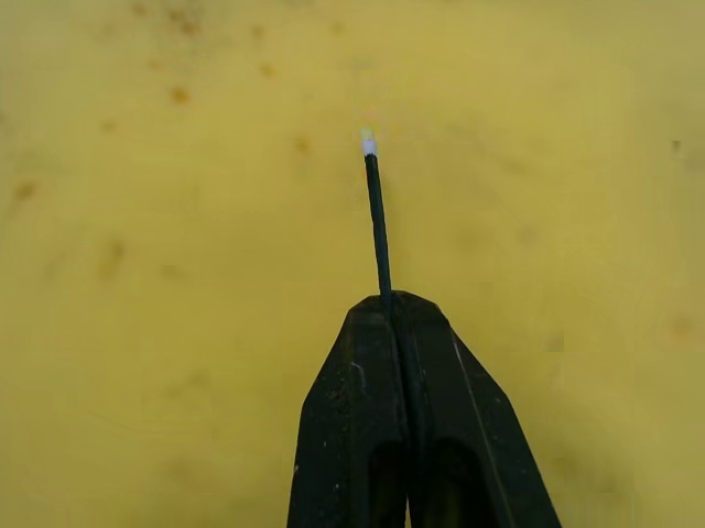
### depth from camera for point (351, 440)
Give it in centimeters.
5.9

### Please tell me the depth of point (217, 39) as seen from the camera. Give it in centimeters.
16.7

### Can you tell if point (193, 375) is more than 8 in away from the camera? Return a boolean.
False

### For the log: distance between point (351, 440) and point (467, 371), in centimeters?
2.3

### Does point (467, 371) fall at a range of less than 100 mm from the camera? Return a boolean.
True

